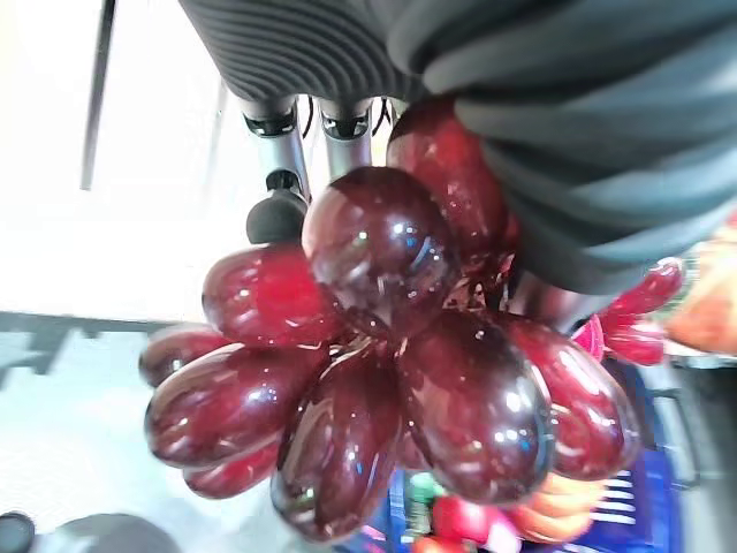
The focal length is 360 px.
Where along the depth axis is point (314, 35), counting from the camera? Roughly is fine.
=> Point (314, 35) sits about 0.06 m away.
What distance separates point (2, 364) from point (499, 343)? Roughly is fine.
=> Estimated: 0.70 m.
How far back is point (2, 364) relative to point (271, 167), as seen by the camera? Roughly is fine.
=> Something like 0.37 m.
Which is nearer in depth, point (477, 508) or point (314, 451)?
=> That's point (314, 451).
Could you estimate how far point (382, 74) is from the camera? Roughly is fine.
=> Roughly 0.07 m from the viewpoint.
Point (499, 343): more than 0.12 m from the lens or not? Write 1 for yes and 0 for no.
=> 0
